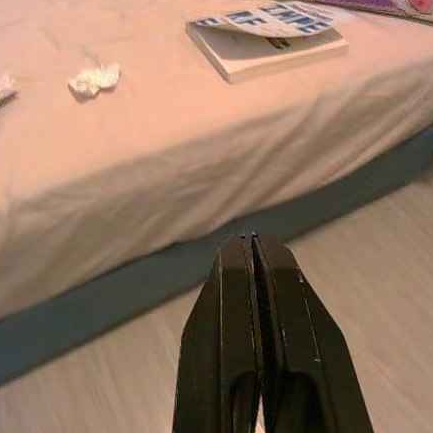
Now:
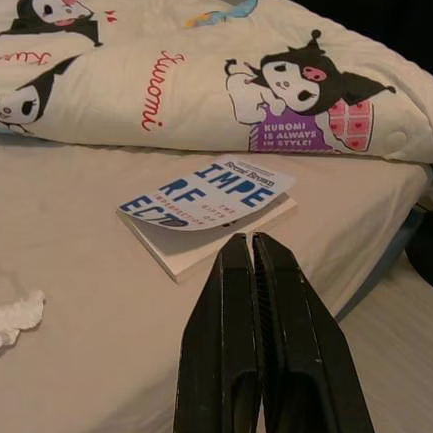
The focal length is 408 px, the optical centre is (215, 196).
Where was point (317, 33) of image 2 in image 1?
out of view
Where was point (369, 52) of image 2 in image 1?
out of view
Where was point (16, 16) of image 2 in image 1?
out of view
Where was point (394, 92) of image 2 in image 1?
out of view
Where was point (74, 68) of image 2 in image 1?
out of view
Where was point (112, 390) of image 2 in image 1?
[166, 137]
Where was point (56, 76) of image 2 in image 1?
out of view
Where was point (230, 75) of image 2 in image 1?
out of view
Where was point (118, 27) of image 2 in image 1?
out of view
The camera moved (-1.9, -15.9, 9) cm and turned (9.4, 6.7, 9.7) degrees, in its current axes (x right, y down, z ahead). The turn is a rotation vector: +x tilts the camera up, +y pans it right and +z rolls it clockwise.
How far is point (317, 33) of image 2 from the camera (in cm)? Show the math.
Same point in image 1: out of view, so can't triangulate
Depth ≈ 74.2 cm
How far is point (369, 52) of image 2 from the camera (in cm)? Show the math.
Same point in image 1: out of view, so can't triangulate
Depth ≈ 68.9 cm
